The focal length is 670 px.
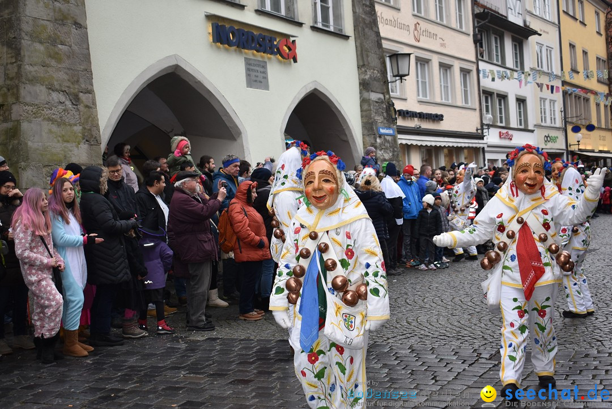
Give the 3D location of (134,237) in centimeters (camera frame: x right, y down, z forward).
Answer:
(-190, 36, 736)

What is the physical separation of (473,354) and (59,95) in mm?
6784

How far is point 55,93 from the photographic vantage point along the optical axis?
9500 mm

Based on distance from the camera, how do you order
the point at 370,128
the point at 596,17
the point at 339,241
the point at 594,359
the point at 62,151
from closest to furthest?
1. the point at 339,241
2. the point at 594,359
3. the point at 62,151
4. the point at 370,128
5. the point at 596,17

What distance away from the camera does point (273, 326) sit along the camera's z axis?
25.7 feet

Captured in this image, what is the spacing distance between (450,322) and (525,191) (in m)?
2.71

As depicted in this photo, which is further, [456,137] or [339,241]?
[456,137]

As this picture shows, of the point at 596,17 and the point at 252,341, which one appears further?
the point at 596,17

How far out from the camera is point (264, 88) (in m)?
14.0

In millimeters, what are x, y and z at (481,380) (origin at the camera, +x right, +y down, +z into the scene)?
(1414, 1414, 5352)

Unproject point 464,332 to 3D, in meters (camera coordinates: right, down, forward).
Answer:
(1.68, 1.36, 7.08)

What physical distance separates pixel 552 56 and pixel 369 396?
33.3 m

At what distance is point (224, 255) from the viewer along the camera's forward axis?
907cm

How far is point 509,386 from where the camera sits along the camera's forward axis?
15.7ft

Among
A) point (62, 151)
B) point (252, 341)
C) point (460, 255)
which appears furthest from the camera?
point (460, 255)

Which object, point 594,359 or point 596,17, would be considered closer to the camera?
point 594,359

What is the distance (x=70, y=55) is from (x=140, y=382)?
5.85 metres

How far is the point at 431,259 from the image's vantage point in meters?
12.5

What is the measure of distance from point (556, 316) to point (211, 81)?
7777 millimetres

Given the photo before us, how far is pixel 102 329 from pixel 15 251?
1317mm

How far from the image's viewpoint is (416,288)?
10.1m

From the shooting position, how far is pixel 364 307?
427cm

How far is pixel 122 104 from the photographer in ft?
35.9
